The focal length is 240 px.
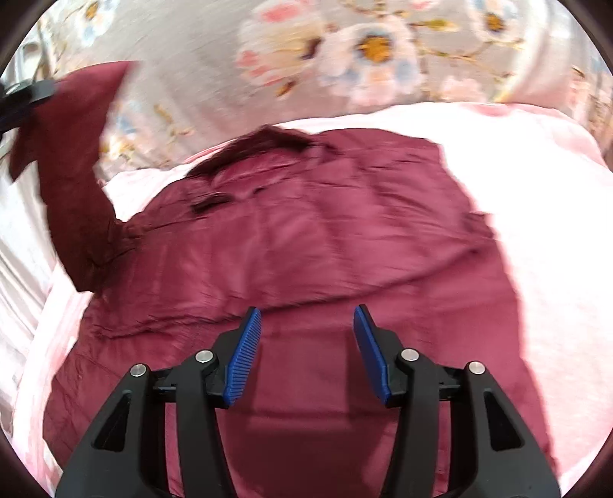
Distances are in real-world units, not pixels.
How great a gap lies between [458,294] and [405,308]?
0.040 m

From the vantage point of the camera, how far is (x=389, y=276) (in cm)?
16.5

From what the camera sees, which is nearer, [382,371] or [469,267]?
[382,371]

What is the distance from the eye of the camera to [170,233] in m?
0.302

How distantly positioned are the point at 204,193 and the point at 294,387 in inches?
12.21

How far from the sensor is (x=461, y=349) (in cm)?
11.1

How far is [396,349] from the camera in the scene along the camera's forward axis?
0.261 ft

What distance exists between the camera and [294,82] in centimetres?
37.5

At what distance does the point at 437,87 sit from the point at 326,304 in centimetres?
50.9

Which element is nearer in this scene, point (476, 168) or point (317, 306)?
point (317, 306)

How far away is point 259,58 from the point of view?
0.320 m

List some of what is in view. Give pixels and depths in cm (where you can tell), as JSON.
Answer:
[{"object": "blanket", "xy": [536, 199]}, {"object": "maroon padded jacket", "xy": [307, 238], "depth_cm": 21.7}]

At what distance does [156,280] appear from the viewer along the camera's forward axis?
233mm

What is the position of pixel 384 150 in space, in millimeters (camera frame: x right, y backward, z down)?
(92, -248, -115)

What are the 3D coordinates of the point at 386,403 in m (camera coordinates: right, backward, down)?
(0.026, -0.062, 0.051)

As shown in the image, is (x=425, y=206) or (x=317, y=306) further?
(x=425, y=206)

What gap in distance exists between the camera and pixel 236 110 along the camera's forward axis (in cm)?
41.8

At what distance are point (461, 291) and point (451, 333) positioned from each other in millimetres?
33
